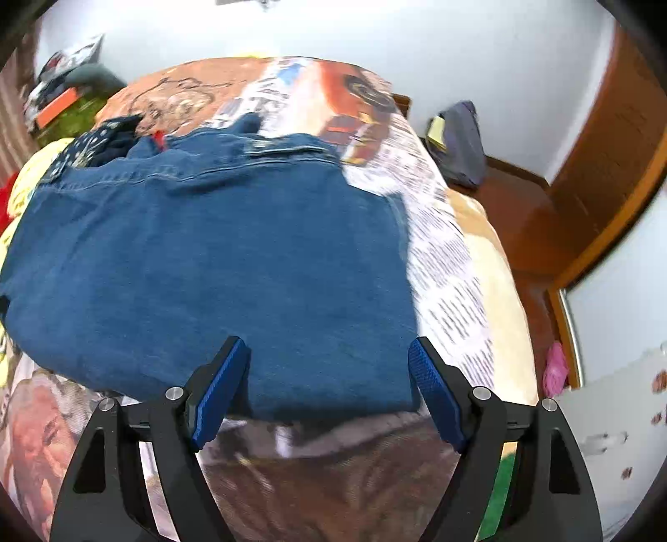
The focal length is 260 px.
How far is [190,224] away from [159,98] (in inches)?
19.18

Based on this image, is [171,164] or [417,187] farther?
[417,187]

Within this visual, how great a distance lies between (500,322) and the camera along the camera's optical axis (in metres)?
0.18

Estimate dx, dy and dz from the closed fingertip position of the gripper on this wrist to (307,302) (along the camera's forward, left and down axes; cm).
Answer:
(1.6, 1.1, -2.2)

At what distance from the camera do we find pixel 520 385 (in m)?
0.15

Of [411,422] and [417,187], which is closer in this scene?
[411,422]

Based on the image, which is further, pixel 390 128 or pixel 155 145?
pixel 390 128

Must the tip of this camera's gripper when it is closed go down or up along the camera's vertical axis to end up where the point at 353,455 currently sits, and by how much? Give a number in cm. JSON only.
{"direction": "down", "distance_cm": 6.6}

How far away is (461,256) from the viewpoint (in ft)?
0.69

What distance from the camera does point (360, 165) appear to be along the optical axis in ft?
1.00

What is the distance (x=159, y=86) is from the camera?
0.38 metres

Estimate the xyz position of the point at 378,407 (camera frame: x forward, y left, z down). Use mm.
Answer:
(111, -25, 64)

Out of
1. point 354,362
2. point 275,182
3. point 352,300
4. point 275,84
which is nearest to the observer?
point 354,362

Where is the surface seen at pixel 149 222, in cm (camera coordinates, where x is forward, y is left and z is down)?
(17.8, 15.0, -4.6)

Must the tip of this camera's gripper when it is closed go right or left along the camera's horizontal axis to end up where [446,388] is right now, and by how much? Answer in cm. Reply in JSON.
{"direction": "right", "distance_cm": 4.0}

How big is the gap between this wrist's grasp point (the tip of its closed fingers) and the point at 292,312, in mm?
28

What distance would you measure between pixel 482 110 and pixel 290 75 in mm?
1283

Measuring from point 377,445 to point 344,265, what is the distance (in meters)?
0.11

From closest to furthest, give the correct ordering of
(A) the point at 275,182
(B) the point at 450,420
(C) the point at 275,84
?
(B) the point at 450,420 → (A) the point at 275,182 → (C) the point at 275,84

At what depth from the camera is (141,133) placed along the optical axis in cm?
38.9

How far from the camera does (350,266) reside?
16.0cm

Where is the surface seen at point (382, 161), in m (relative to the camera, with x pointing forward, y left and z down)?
(0.329, -0.078, -0.160)

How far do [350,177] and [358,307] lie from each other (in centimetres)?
17.2

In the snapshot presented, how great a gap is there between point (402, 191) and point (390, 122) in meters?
0.27

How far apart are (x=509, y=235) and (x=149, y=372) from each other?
4.437 feet

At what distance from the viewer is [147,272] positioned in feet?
0.50

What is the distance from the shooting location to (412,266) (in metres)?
0.20
